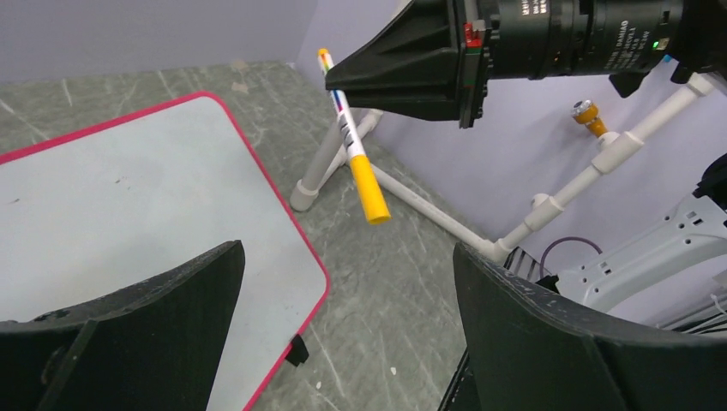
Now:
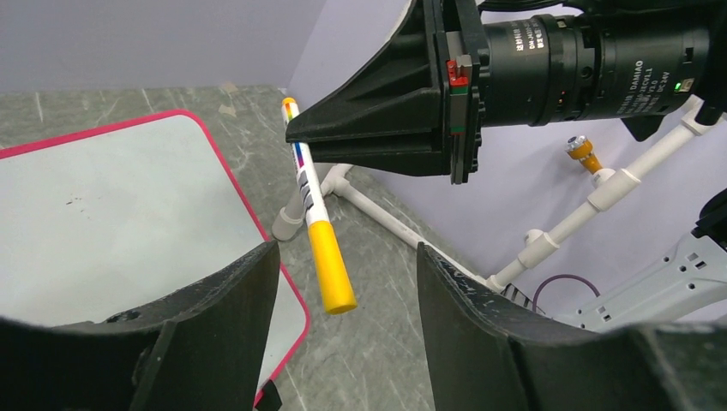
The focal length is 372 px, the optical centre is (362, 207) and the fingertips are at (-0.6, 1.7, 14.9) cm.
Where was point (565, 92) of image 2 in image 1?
[560, 52]
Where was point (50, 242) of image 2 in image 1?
[104, 217]
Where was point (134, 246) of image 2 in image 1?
[172, 218]
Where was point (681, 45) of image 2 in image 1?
[660, 9]
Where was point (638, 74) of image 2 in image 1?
[623, 32]
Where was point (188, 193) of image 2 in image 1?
[215, 169]
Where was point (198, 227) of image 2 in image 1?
[225, 200]
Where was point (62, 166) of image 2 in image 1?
[105, 150]
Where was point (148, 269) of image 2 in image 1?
[185, 238]
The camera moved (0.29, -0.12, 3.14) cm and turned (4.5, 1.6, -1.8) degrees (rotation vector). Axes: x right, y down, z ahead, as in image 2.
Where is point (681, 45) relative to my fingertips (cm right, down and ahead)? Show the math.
In image 1: (660, 9)
Lens distortion: small
With the camera's turn undone = (660, 9) rotated by (-4.5, -1.6, 1.8) degrees = (638, 57)
Shift in x = 638 − 681 = -43 px
Pixels from centre = 638 − 362 = 276 px
Depth = (focal length × move right − pixels from centre × move ahead) / shift = (372 × 0.29 − 276 × 3.14) / (-43) = (107.88 − 866.64) / (-43) = -758.76 / (-43) = 17.6 cm
Right of the camera ≈ 15.3 cm
Down from the camera ≈ -7.8 cm
From the fingertips = (right, down, depth) − fingertips = (15.3, -7.8, 17.6) − (-0.6, 1.7, 14.9) = (15.9, -9.5, 2.7) cm
Between the fingers? no
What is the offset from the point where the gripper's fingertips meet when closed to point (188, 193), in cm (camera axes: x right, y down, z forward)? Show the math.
In image 1: (215, 169)
Lens distortion: small, but the point shifts too little to triangulate reliably
Depth ≈ 34.7 cm
Right of the camera ≈ -16.4 cm
Down from the camera ≈ -1.3 cm
From the fingertips = (right, down, depth) − fingertips = (-16.4, -1.3, 34.7) − (-0.6, 1.7, 14.9) = (-15.8, -3.0, 19.8) cm
Between the fingers? no
